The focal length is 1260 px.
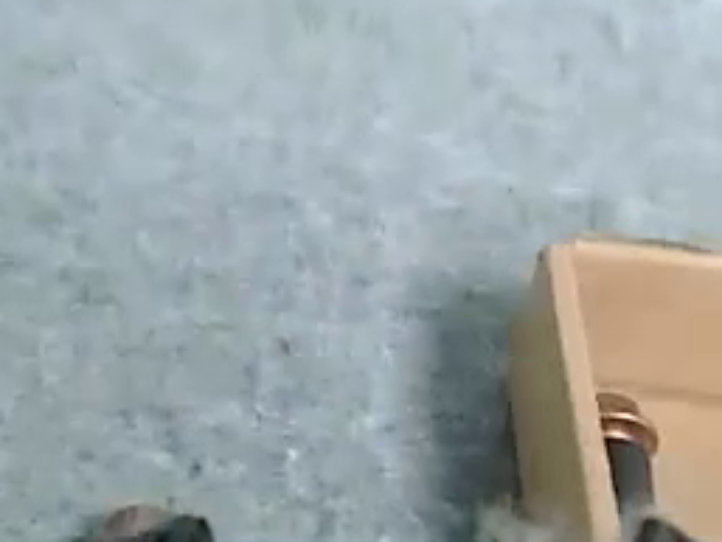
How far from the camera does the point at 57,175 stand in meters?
0.303

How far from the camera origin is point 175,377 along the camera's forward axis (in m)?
0.263

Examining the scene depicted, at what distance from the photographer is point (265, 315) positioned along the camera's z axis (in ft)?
0.925

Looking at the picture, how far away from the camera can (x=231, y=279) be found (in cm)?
28.8

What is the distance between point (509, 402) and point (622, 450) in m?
0.034

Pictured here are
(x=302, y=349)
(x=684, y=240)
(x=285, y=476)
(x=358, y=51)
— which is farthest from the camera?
(x=358, y=51)

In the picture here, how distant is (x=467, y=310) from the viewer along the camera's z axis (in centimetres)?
29.6

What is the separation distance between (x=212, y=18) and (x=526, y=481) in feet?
0.583

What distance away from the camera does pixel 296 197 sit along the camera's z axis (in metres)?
0.314

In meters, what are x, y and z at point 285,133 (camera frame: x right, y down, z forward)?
(-0.020, -0.036, 0.333)

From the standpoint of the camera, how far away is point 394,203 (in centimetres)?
32.0

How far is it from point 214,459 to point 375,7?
0.183 m

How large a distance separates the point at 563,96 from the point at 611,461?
0.497 ft

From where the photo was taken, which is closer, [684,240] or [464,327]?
[464,327]

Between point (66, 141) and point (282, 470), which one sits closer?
point (282, 470)

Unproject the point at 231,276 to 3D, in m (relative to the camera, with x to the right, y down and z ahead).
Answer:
(-0.030, 0.001, 0.289)

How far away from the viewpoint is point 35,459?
24.1cm

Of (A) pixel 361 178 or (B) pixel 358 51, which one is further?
(B) pixel 358 51

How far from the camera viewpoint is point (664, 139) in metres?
0.364

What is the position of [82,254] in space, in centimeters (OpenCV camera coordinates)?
(-6.3, -0.4, 28.5)

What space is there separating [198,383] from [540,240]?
10.3 centimetres

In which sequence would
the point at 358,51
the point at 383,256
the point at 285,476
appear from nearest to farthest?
the point at 285,476 < the point at 383,256 < the point at 358,51

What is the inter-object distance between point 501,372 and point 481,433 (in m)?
0.020
